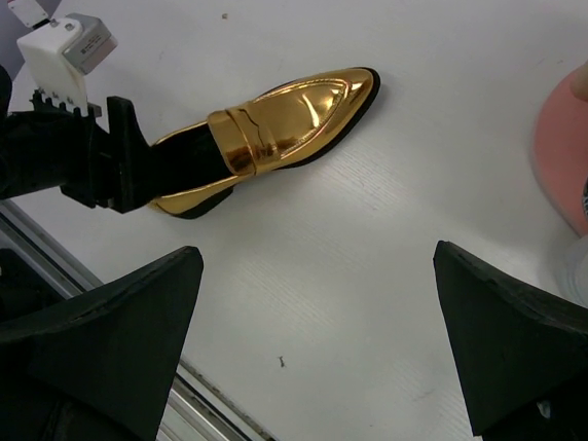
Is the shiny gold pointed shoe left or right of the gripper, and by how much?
left: 4 cm

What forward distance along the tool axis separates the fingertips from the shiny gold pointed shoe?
24 cm

